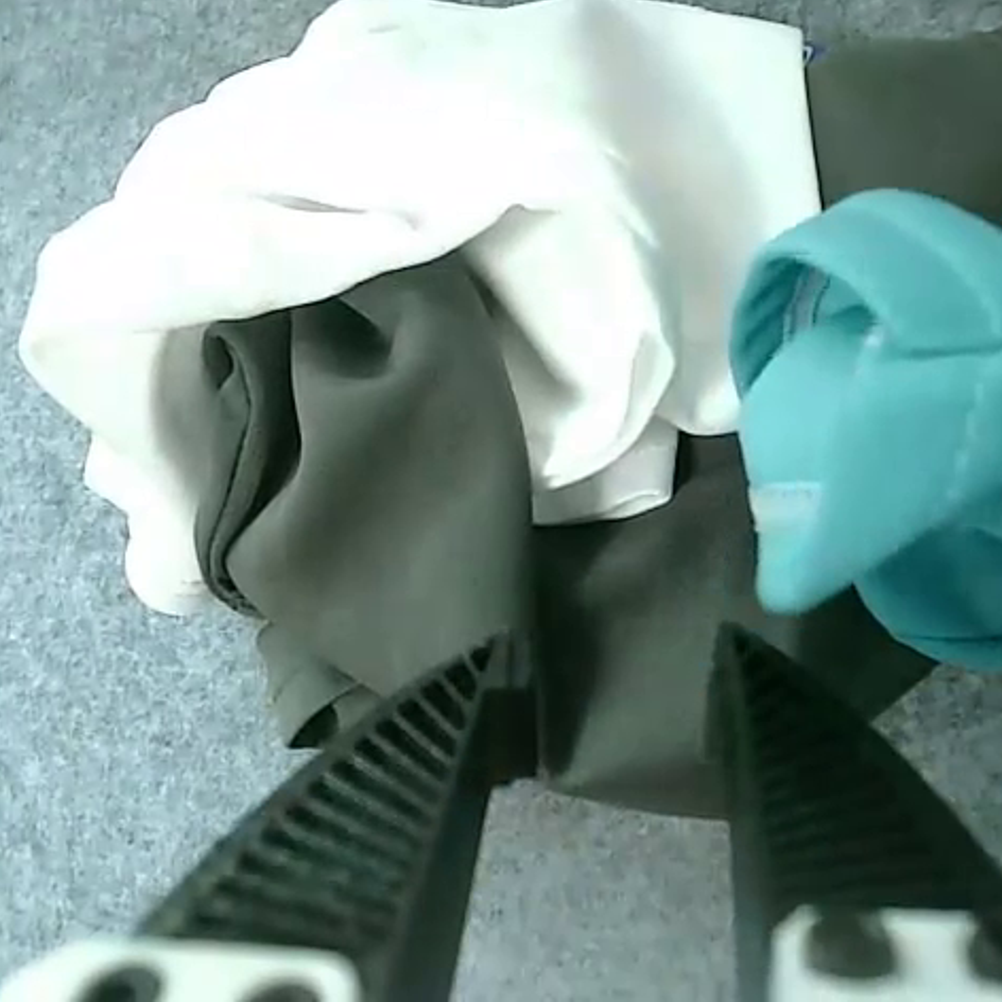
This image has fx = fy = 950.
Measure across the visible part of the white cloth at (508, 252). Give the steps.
Real span ≈ 16.1 cm
Endpoints: (25, 358), (817, 185)
Span in pixels = √((817 - 25)² + (358 - 185)²) = 811 px
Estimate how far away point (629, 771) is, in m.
0.17
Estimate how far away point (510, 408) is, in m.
0.18
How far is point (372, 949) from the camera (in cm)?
7.9
